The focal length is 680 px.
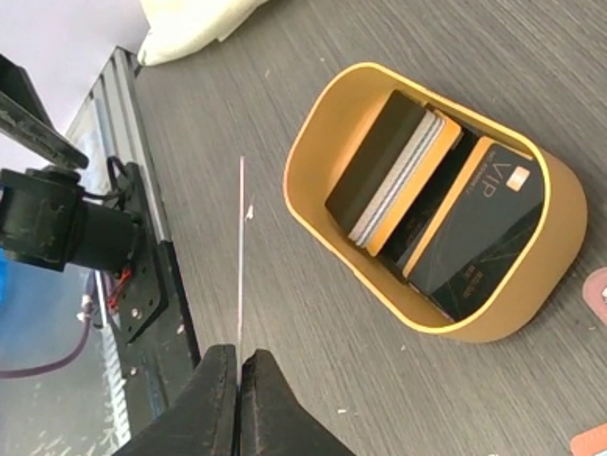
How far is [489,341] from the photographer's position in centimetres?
32.8

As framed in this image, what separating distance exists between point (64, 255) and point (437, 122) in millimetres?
363

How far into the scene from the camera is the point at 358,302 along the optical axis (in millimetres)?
419

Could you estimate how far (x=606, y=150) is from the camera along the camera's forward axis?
1.072 feet

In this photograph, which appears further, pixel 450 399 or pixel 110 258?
pixel 110 258

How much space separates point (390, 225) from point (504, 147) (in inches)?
2.90

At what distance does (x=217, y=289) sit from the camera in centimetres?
54.0

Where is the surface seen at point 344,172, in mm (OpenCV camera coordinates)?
(25, -35, 444)

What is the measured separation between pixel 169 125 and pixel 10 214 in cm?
19.4

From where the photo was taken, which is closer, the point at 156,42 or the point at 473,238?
the point at 473,238

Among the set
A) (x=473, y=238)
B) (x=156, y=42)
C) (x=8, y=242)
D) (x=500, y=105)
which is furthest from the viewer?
(x=156, y=42)

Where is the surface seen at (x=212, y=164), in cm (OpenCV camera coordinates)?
(-8.1, -5.5, 60.0)

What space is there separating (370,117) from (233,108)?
193 millimetres

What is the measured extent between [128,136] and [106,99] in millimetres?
109

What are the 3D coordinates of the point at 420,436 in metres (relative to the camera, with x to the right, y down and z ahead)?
(0.062, 0.111, 0.357)

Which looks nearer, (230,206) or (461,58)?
(461,58)

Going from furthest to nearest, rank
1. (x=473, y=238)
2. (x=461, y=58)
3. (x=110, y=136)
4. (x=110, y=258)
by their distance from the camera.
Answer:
1. (x=110, y=136)
2. (x=110, y=258)
3. (x=461, y=58)
4. (x=473, y=238)

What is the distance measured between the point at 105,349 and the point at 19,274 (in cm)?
32.2

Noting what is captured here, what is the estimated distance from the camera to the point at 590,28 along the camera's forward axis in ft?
1.157

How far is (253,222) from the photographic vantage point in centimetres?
52.7

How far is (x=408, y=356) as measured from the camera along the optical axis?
378 mm

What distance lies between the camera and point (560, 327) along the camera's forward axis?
31.8cm

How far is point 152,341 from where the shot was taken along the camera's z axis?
1.940ft
